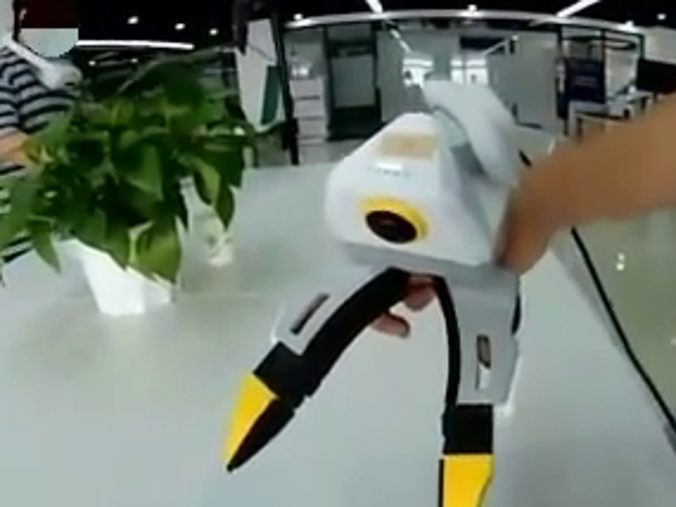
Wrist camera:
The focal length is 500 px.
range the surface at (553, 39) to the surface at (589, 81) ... 68.3 cm
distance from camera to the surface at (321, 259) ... 80.4 cm
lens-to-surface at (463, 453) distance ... 21.0 cm
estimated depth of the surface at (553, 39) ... 540.0 cm
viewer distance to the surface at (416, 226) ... 19.9 cm
